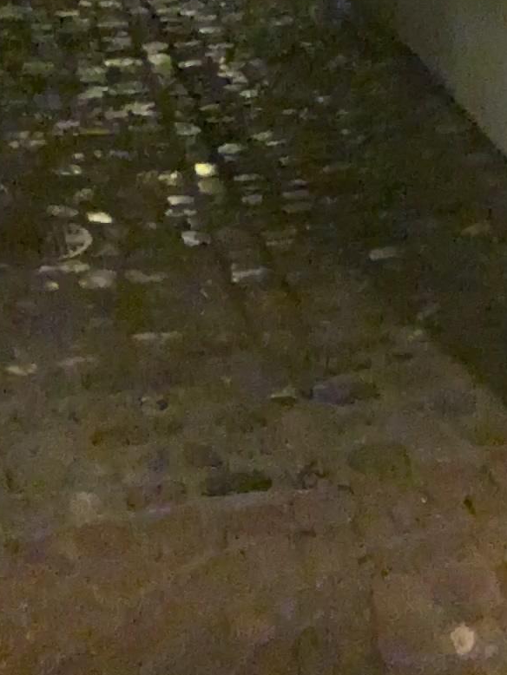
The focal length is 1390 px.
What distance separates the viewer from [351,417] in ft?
8.28

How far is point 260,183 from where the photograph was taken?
3544 mm

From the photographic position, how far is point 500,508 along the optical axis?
2.25 m

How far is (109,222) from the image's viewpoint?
3315 mm

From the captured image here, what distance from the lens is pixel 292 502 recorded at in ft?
7.54

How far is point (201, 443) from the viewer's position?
96.6 inches

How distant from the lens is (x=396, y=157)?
12.1ft

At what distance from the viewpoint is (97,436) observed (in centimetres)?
246
